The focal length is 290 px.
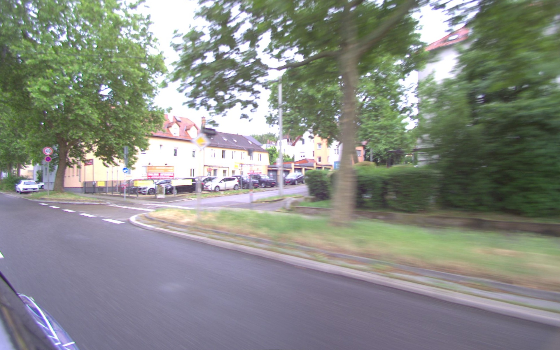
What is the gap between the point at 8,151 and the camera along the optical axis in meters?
34.7

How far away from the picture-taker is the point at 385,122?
21.3 metres

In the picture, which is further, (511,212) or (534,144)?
(511,212)

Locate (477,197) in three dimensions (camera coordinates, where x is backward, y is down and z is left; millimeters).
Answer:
(-9613, 748, -6680)

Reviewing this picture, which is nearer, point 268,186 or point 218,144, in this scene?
point 268,186

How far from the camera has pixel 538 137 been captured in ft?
27.1

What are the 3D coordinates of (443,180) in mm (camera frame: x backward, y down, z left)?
(-10110, 205, -5829)

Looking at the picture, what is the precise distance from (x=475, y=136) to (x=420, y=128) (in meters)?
2.01

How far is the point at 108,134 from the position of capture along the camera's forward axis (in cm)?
2256

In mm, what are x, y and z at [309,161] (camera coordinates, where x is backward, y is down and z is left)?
(-58564, -2471, -6898)

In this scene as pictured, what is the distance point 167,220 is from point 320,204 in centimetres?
744

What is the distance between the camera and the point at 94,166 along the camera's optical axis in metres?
37.0

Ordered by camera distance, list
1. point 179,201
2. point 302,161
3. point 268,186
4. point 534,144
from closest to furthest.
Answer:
1. point 534,144
2. point 179,201
3. point 268,186
4. point 302,161

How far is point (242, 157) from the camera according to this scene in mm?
55897

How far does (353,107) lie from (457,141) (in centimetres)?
564

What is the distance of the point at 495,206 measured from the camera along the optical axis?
9563 millimetres

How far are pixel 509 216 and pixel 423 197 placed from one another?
2.44 meters

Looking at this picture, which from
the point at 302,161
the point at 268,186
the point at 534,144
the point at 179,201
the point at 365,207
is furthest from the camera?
the point at 302,161

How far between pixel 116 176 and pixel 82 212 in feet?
89.1

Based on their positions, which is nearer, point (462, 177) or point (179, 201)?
point (462, 177)

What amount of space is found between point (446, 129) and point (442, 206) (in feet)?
9.47

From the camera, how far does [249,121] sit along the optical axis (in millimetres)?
10745

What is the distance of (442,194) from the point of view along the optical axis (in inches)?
408
